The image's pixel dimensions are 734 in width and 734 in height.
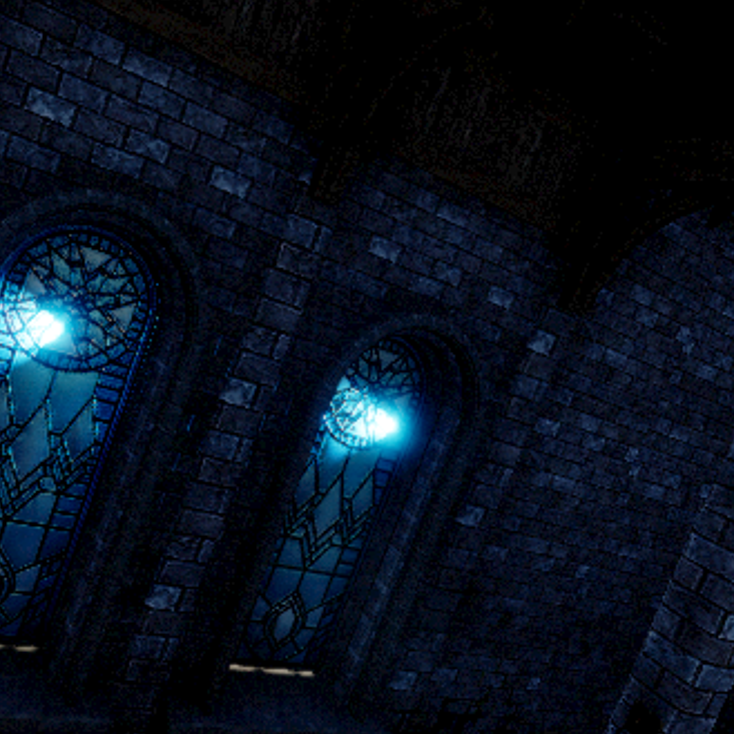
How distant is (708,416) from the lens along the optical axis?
30.4 ft

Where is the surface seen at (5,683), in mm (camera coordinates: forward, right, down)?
(5624, -2999, 2630)

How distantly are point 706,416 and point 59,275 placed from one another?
766cm

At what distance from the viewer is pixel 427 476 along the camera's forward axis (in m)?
7.32

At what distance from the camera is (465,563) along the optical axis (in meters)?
7.82

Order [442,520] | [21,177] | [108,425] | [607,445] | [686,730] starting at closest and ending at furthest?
1. [21,177]
2. [686,730]
3. [108,425]
4. [442,520]
5. [607,445]

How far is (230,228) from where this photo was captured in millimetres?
5695

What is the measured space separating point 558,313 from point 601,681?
5.10m

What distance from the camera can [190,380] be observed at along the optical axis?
18.2 feet

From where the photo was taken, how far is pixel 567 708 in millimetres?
9416

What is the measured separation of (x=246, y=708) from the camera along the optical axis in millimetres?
6763

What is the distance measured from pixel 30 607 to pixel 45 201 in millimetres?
3616

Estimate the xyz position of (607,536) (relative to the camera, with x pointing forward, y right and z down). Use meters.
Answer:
(8.94, 2.81, 2.02)

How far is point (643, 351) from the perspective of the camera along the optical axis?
27.7 feet

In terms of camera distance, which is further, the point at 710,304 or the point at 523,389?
the point at 710,304

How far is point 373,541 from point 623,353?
3445 mm

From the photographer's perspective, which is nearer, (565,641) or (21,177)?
(21,177)

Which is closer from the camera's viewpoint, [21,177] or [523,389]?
[21,177]

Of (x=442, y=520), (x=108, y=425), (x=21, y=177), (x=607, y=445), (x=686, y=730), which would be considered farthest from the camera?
(x=607, y=445)

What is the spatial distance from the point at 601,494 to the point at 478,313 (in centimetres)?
299

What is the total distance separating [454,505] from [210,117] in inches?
179

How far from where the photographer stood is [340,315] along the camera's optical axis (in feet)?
21.0

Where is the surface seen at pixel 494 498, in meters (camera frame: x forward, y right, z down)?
(7.79, 1.31, 1.39)
